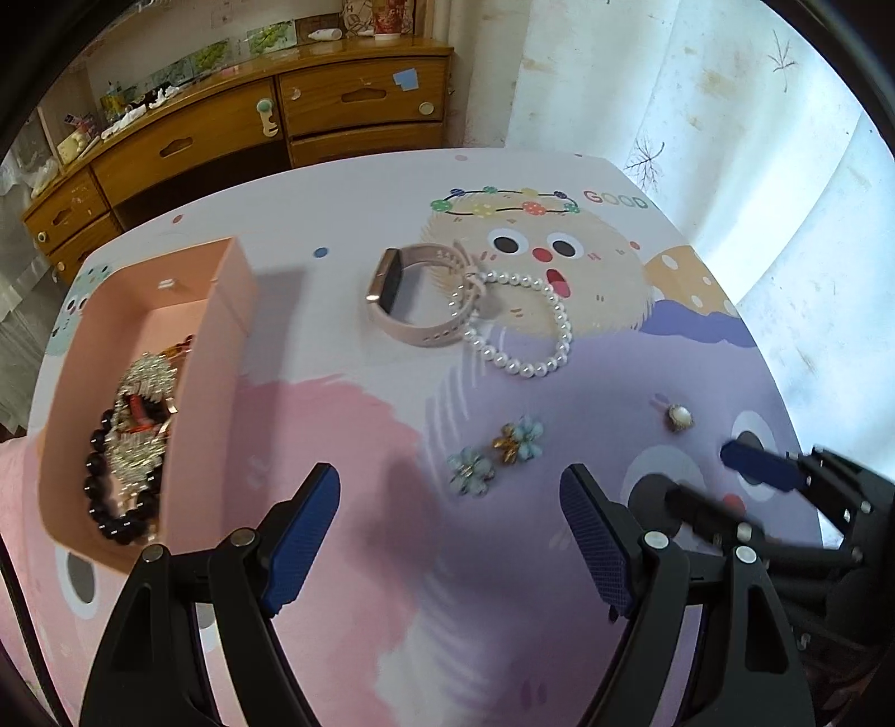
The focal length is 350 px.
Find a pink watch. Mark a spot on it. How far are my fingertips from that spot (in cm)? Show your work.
Where the fingertips would meet: at (445, 469), depth ≈ 13.1 cm
Pink watch: at (396, 261), depth ≈ 18.4 cm
Ahead = object depth - fingertip depth = 18.4 - 13.1 = 5.3 cm
Right of the fingertips ≈ -2.8 cm
Down from the fingertips ≈ -10.1 cm
Distance = sqrt(ahead^2 + right^2 + down^2) = sqrt(5.3^2 + (-2.8)^2 + (-10.1)^2) = 11.7 cm
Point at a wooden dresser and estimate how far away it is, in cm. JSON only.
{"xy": [356, 97], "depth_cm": 48.8}
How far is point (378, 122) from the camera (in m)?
0.553
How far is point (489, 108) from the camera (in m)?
0.420
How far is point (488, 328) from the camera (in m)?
0.190
